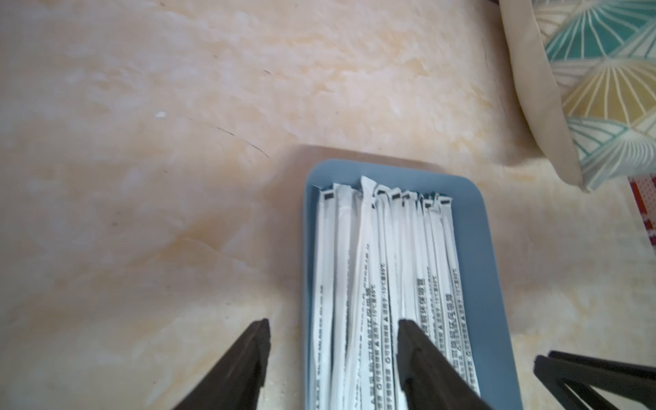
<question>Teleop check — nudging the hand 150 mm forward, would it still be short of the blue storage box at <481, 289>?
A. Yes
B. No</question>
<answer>B</answer>
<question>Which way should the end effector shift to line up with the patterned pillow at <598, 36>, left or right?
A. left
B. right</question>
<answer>B</answer>
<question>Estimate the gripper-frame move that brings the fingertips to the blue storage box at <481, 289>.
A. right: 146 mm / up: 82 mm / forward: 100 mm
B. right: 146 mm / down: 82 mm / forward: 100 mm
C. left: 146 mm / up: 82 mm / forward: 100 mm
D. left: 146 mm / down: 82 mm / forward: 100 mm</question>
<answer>B</answer>
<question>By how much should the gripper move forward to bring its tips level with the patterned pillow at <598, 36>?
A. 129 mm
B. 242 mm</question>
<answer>B</answer>
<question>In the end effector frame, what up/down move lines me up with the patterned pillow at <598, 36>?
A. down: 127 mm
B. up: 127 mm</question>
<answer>B</answer>
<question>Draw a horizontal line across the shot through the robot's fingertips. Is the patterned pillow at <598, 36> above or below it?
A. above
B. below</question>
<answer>A</answer>
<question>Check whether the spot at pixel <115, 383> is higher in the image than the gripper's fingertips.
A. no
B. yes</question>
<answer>A</answer>
